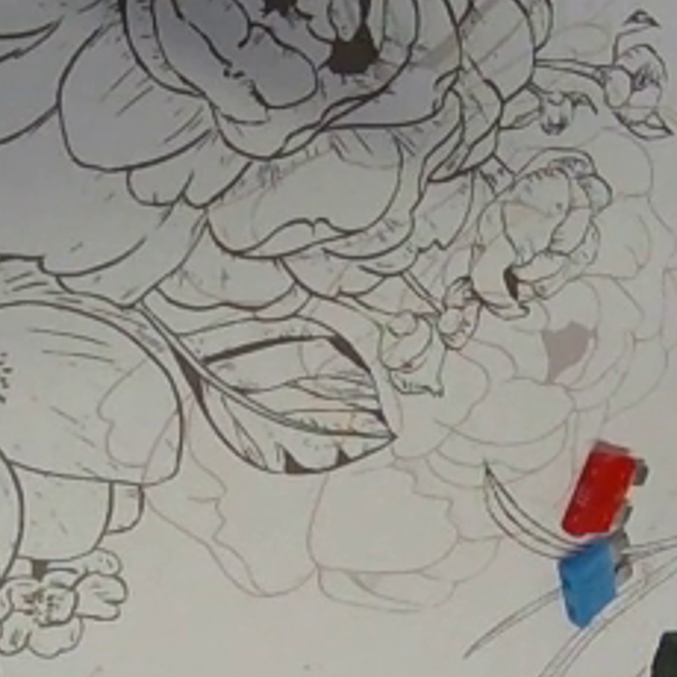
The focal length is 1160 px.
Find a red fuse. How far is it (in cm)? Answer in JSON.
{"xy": [607, 478], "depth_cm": 24.9}
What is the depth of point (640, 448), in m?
0.255
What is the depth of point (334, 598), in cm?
22.8
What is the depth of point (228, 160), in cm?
17.4
